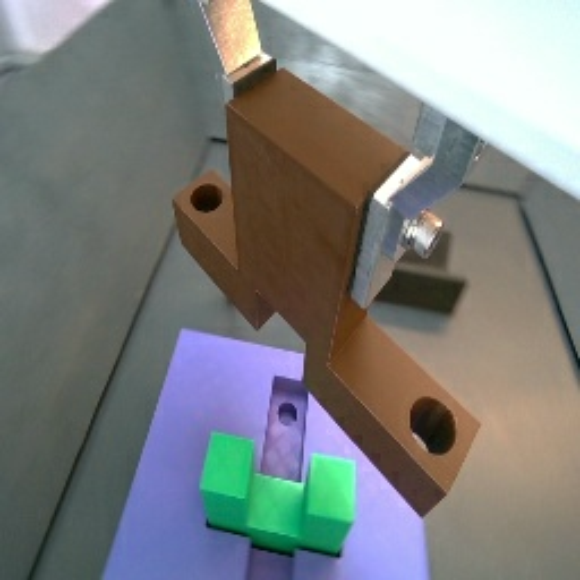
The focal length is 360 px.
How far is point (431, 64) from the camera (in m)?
0.068
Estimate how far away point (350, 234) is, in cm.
11.6
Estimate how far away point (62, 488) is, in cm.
31.7
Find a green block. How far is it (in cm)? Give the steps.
Pixel: (227, 467)
Opposite edges: (220, 527), (231, 435)
Apparent span = sqrt((231 - 220)^2 + (527 - 435)^2) = 93 px
Real span ≈ 6.2 cm
Distance = focal length * real span / apparent span = 360 * 6.2 / 93 = 24.0 cm
